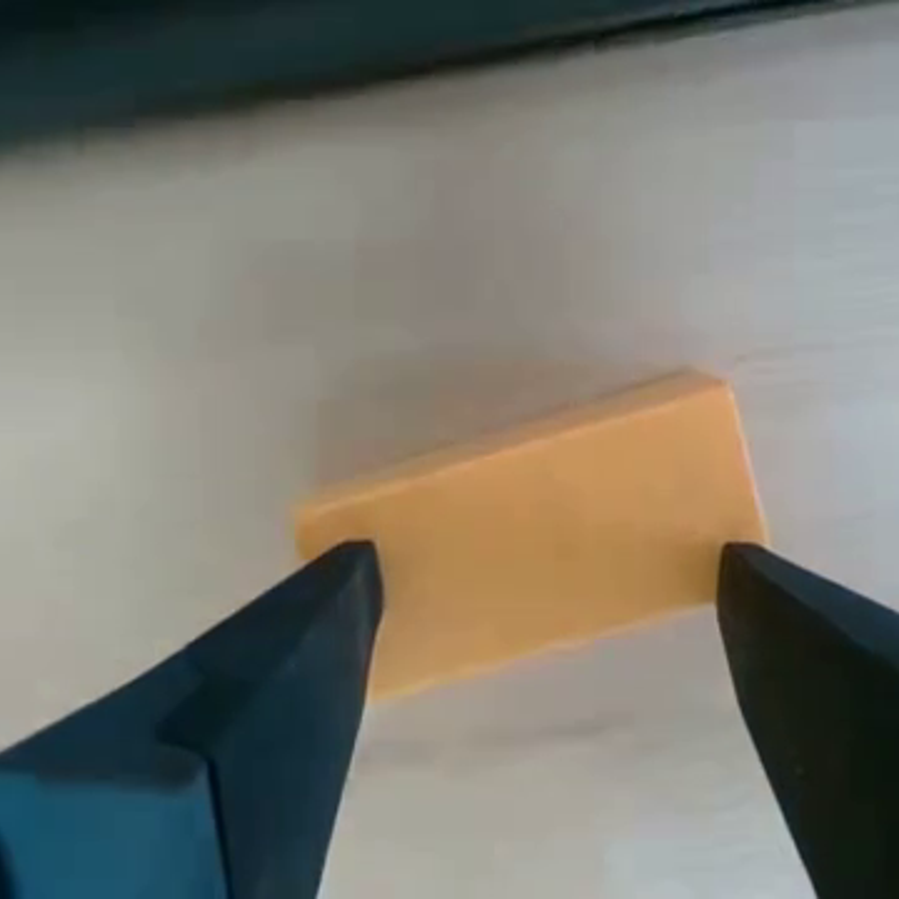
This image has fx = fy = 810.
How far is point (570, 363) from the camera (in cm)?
10.6
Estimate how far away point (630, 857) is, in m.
0.125
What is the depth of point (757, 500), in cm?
11.0
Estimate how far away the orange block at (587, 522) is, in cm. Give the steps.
True span ≈ 4.9 cm
Endpoints: (386, 589), (749, 470)
Span in pixels = √((749 - 386)² + (589 - 470)²) = 382 px
Depth = focal length × true span / span in pixels = 810 × 4.9 / 382 = 10.4 cm
